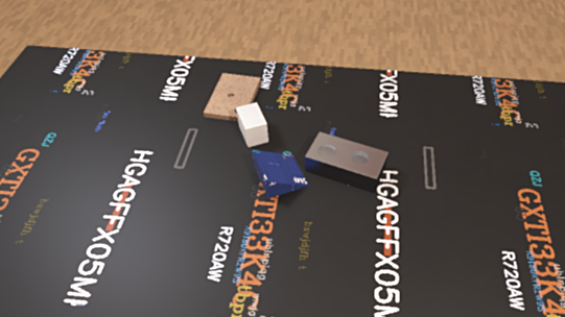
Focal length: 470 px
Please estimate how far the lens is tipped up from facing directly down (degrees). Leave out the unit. 43
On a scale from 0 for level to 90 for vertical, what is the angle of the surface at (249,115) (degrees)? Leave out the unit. 0
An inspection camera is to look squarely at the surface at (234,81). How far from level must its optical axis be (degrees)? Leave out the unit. 90
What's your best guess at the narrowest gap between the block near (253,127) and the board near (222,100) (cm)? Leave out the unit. 0.6
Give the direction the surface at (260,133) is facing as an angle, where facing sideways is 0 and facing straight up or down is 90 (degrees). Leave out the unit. 0
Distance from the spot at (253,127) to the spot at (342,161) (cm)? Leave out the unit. 12.6
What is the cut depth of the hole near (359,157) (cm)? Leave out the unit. 0.8
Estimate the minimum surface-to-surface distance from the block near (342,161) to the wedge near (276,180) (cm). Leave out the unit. 0.5
